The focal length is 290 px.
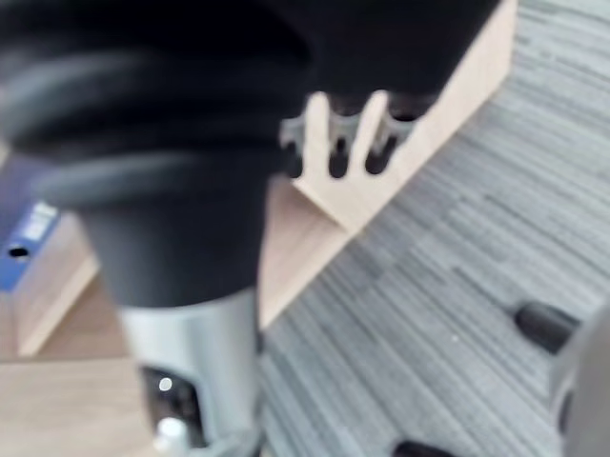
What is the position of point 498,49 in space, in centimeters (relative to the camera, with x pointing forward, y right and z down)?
(52.0, 36.9, -34.6)

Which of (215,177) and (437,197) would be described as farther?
(437,197)

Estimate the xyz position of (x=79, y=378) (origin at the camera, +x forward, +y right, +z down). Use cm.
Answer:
(40.2, -30.6, 19.7)

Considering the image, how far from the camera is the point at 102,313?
495 millimetres

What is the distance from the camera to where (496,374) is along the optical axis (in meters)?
0.49

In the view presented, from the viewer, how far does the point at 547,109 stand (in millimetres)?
545

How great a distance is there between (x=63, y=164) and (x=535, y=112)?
751 millimetres

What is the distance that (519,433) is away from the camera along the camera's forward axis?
449mm

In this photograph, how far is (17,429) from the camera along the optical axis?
31.5 cm

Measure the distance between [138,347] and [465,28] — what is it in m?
0.11

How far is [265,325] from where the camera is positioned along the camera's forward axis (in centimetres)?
73.7

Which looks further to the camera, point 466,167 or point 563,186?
point 466,167

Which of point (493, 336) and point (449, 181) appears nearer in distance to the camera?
point (493, 336)

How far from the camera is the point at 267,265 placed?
72.9 centimetres

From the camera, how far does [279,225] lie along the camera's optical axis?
74.2 cm

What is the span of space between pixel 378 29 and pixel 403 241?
0.60 m

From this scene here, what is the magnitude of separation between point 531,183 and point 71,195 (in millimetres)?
683

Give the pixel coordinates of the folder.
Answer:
(24, 238)
